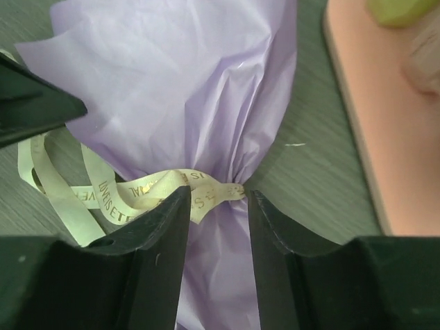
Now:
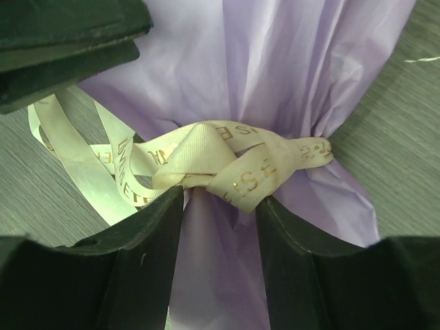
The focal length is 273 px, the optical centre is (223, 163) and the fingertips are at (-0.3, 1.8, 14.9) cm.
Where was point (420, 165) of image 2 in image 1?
[296, 204]
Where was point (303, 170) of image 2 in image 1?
[228, 201]
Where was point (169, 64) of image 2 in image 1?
[145, 135]
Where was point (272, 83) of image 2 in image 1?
[211, 151]
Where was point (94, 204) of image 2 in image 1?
[72, 231]
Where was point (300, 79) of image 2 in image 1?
[227, 150]
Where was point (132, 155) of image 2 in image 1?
[118, 190]
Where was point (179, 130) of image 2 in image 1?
[155, 174]
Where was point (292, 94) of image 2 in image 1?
[222, 158]
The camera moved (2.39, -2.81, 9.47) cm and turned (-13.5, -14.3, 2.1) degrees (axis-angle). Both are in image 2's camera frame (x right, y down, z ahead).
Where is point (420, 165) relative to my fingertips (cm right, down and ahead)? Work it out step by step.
In image 1: (296, 204)
Lens distortion: small
Without the rotation = (296, 204) rotated by (13.5, 14.3, -2.1) degrees = (376, 136)
Disparity in x = 376 - 420 = -44 px
Pixels from centre = 376 - 223 = 153 px
Depth = (focal length * move right - pixels from centre * move ahead) / disparity = (273 * 2.39 - 153 * 9.47) / (-44) = (652.47 - 1448.91) / (-44) = -796.44 / (-44) = 18.1 cm
Right of the camera ~ 13.3 cm
Down from the camera ~ 0.1 cm
From the fingertips = (right, down, depth) - fingertips = (13.3, 0.1, 18.1) - (-0.3, 1.8, 14.9) = (13.6, -1.7, 3.2) cm
Between the fingers? no
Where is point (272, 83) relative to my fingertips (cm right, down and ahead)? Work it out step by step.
In image 1: (211, 151)
Lens distortion: small
Without the rotation = (211, 151) rotated by (13.5, 14.3, -2.1) degrees = (279, 83)
Disparity in x = 279 - 272 = 7 px, too small to triangulate
Depth by eye ~ 14.1 cm
Right of the camera = (x - centre x) * depth / focal length = (272 - 223) * 14.1 / 273 = 2.5 cm
Down from the camera = (y - centre y) * depth / focal length = (83 - 163) * 14.1 / 273 = -4.1 cm
From the fingertips = (right, down, depth) - fingertips = (2.5, -4.1, 14.1) - (-0.3, 1.8, 14.9) = (2.8, -5.9, -0.8) cm
Between the fingers? no
